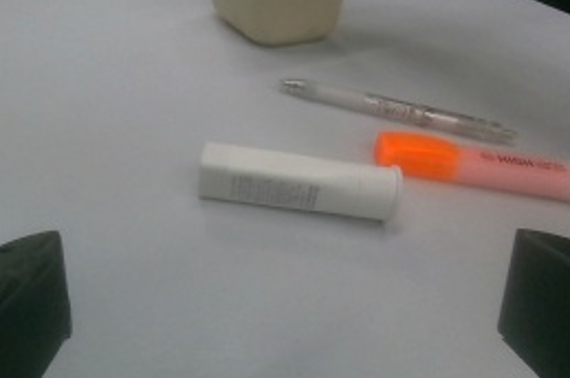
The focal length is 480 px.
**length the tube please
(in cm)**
8.9 centimeters

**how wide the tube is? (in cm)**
2.5 centimeters

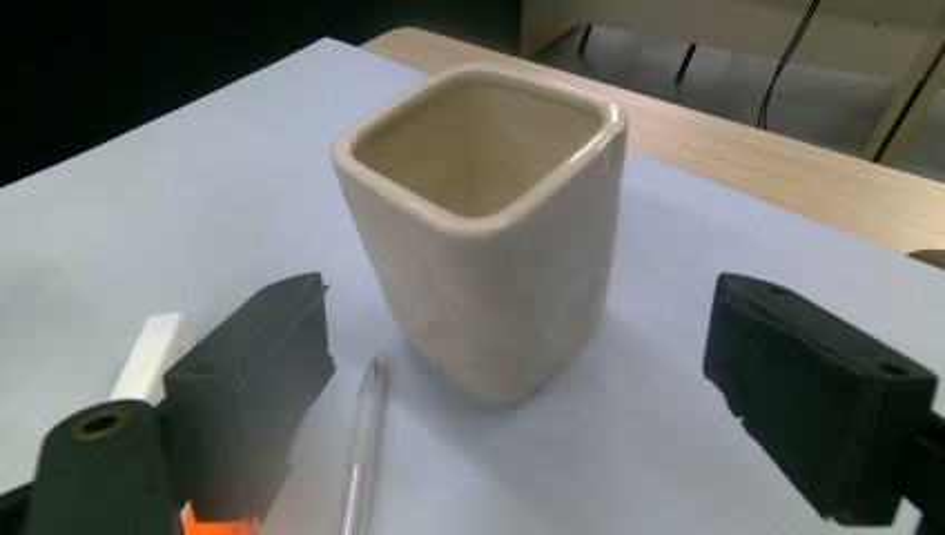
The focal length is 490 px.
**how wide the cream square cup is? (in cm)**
10.0 centimeters

